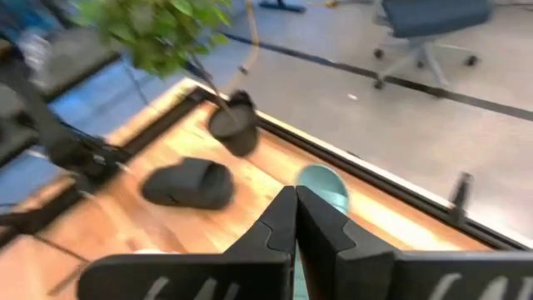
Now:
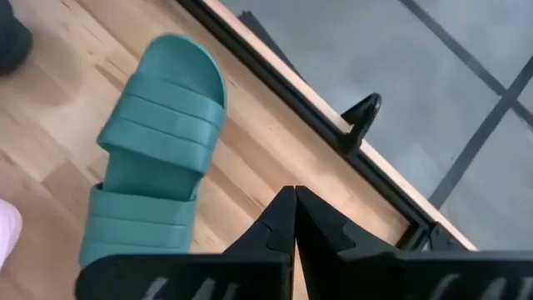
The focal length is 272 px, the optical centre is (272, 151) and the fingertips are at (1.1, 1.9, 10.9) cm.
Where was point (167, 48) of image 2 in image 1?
[309, 172]
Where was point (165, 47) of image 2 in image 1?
[307, 171]
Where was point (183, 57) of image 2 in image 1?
[318, 176]
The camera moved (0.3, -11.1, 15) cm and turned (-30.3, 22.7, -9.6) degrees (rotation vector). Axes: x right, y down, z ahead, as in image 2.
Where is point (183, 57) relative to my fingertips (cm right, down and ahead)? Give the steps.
Match in image 1: (318, 176)
Lens distortion: small
With the camera's turn undone = (318, 176) rotated by (30.3, -22.7, 9.6) degrees = (214, 20)
Shift in y = 20 − 57 = -37 px
Pixels from centre = 20 − 151 = -131 px
Depth = (focal length × move down − pixels from centre × move ahead) ÷ shift = (272 × (-11.1) − (-131) × 15) ÷ (-37) = (-3019.2 − (-1965)) ÷ (-37) = -1054.2 ÷ (-37) = 28.5 cm
Right of the camera = (x − centre x) × depth ÷ focal length = (183 − 272) × 28.5 ÷ 272 = -9.3 cm
Down from the camera = (y − centre y) × depth ÷ focal length = (57 − 151) × 28.5 ÷ 272 = -9.8 cm
From the fingertips = (right, down, depth) − fingertips = (-9.3, -9.8, 28.5) − (1.1, 1.9, 10.9) = (-10.4, -11.7, 17.6) cm
If I closed now, would that point be between the fingertips? no
